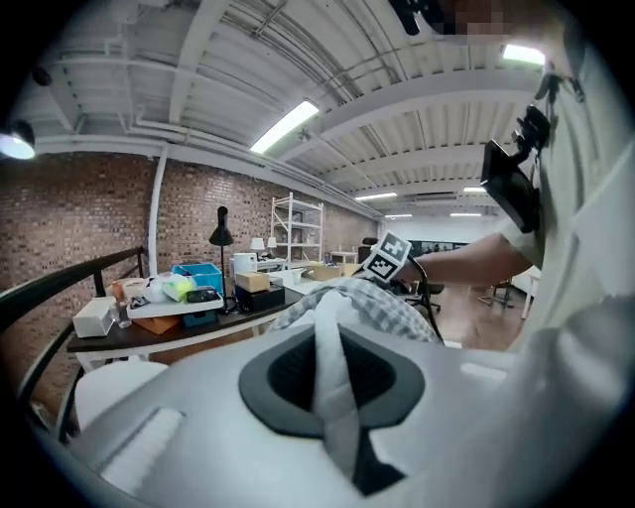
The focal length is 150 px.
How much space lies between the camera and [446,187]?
3240 millimetres

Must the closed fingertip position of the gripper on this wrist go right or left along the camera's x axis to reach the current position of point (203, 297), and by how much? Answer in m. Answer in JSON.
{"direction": "left", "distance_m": 0.502}

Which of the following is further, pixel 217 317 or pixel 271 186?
pixel 271 186

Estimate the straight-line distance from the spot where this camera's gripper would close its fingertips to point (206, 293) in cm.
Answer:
67.5

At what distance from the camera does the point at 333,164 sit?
3.336 m

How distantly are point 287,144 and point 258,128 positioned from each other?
0.574m

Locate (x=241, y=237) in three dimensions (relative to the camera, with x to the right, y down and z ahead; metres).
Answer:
(-1.542, -0.245, 2.672)

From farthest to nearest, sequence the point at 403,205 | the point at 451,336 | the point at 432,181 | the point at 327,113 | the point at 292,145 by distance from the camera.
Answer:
the point at 403,205
the point at 432,181
the point at 292,145
the point at 327,113
the point at 451,336

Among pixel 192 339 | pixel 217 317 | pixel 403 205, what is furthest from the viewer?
pixel 403 205

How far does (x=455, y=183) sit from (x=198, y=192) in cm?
586.0

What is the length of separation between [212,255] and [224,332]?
228.8 centimetres

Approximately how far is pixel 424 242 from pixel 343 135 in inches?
185.83

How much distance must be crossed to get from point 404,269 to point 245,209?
9.935 feet

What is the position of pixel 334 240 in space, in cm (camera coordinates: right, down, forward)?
(42.3, -32.5, 494.0)

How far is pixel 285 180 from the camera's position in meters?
3.297

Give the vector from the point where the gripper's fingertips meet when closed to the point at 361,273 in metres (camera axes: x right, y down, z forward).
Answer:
(0.101, 0.010, 0.294)

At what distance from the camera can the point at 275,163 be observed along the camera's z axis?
2.624m

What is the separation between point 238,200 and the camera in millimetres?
2565

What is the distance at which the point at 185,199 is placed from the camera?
1.849 metres

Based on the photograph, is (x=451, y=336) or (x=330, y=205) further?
(x=330, y=205)

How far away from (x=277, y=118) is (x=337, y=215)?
3.520 m

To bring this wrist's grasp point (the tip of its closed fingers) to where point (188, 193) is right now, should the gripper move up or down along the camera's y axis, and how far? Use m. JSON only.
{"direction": "up", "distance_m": 0.970}

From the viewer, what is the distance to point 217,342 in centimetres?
128.9

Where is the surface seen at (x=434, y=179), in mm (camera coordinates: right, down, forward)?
(3138, -2003, 3407)

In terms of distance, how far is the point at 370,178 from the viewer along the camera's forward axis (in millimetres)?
3966

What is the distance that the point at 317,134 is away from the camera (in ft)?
6.041
